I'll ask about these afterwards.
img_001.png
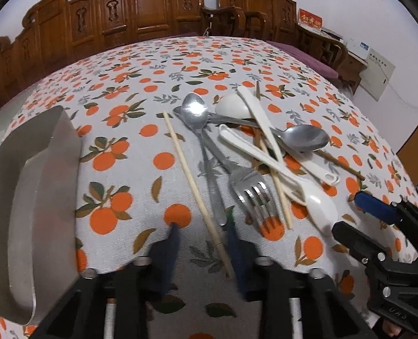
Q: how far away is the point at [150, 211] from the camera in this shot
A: 13.4 centimeters
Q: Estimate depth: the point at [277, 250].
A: 12.1 centimeters
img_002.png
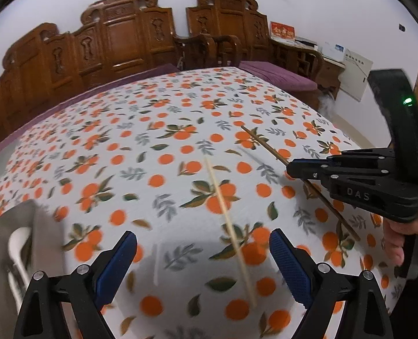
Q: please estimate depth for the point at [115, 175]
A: 22.6 centimeters
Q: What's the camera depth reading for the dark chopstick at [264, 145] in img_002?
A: 26.3 centimeters
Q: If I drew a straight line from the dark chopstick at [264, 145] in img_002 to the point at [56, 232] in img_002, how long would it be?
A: 32.4 centimeters
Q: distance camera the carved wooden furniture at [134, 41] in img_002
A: 87.4 centimeters
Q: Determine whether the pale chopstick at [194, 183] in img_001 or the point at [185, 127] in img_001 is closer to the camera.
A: the pale chopstick at [194, 183] in img_001
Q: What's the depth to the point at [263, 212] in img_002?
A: 19.1 centimeters
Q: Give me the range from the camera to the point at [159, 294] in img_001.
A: 5.9 centimeters
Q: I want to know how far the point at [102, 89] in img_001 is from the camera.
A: 25.5 centimeters
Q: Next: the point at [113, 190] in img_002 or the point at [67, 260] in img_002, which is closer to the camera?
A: the point at [67, 260] in img_002
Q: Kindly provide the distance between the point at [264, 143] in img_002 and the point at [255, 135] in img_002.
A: 2.6 centimeters
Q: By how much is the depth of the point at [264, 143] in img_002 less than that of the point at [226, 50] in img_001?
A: 13.3 centimeters
